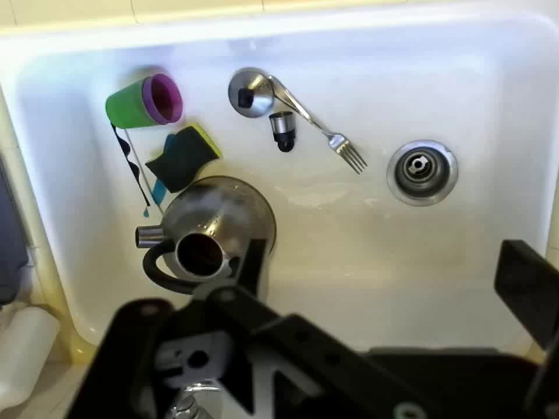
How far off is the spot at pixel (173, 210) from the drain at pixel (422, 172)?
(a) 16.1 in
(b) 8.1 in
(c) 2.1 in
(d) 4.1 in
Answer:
(a)
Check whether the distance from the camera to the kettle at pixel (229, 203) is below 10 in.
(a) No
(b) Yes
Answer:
(a)
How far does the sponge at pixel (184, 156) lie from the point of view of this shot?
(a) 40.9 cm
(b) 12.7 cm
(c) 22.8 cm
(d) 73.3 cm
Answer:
(d)
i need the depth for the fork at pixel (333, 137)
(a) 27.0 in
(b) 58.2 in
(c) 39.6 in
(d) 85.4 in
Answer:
(a)
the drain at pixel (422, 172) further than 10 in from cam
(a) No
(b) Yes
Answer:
(b)
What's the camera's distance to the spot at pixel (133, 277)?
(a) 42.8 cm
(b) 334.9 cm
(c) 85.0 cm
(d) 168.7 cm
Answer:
(c)
